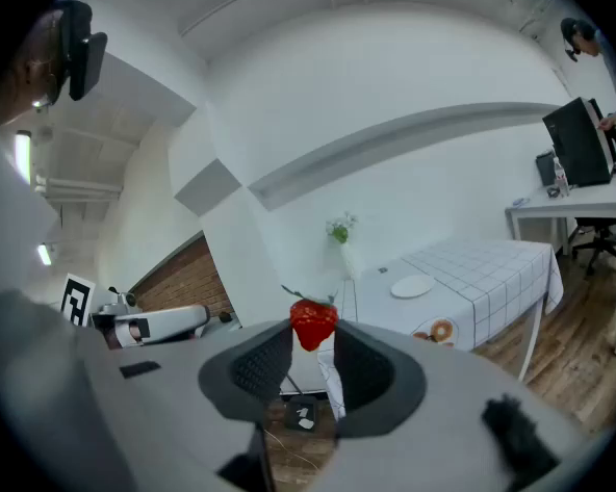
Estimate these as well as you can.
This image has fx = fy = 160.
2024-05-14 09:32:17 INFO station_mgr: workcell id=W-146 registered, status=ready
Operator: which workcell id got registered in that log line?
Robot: The registered workcell id is W-146.
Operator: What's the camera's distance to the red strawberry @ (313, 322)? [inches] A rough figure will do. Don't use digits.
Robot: Four inches
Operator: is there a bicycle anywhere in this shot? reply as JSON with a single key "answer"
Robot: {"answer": "no"}
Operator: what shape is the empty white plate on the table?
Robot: The empty white plate is round.
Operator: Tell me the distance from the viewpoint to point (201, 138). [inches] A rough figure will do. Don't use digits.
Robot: Twenty-three inches
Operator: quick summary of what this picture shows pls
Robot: A wide-angle wrist view of a gripper holding a red strawberry-like object in a white-walled room, with a table behind it and part of a robot arm off to the left.
